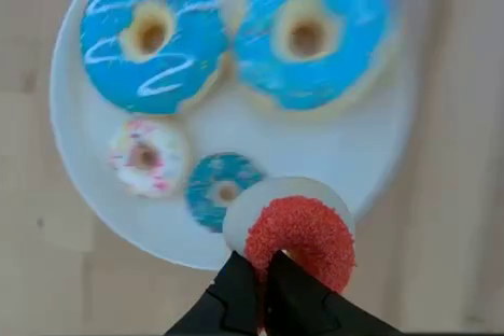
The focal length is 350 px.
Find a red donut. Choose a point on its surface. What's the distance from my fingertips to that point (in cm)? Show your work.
Where the fingertips would meet: at (252, 258), depth ≈ 11.0 cm
Red donut: at (303, 239), depth ≈ 9.8 cm
Ahead = object depth - fingertip depth = 9.8 - 11.0 = -1.2 cm
Right of the fingertips ≈ 1.3 cm
Down from the fingertips ≈ -0.7 cm
Total distance = √(ahead² + right² + down²) = √((-1.2)² + 1.3² + (-0.7)²) = 1.9 cm
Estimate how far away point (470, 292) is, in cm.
22.2
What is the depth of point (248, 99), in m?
0.214
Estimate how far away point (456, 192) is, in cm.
21.7
